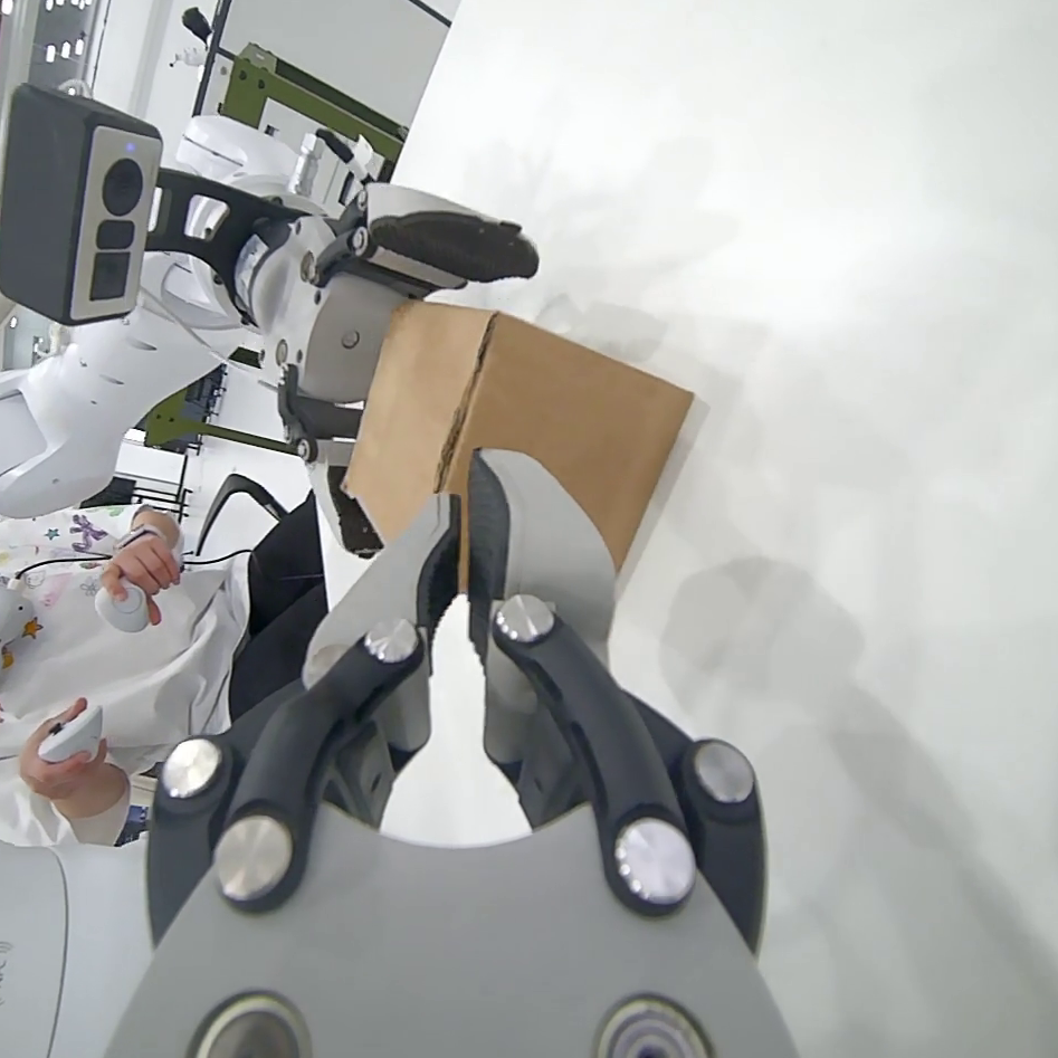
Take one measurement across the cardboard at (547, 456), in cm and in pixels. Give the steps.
Physical size ≈ 11.1 cm
Edges: (366, 404), (654, 487)
Size in the image = √((654 − 366)² + (487 − 404)²) = 300 px
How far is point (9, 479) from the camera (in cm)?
41.8
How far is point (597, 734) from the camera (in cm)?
6.8
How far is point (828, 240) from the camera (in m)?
0.146
